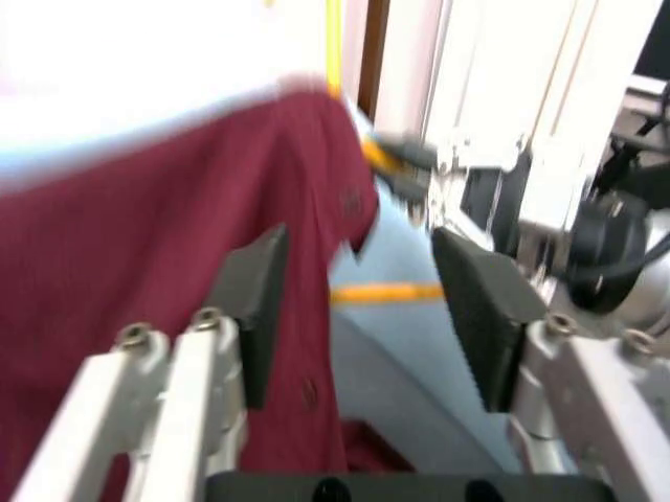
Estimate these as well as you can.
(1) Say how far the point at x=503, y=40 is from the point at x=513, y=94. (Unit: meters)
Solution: 0.120
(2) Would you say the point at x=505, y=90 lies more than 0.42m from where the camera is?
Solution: yes
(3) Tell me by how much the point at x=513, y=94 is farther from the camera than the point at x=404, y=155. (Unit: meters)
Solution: 0.671
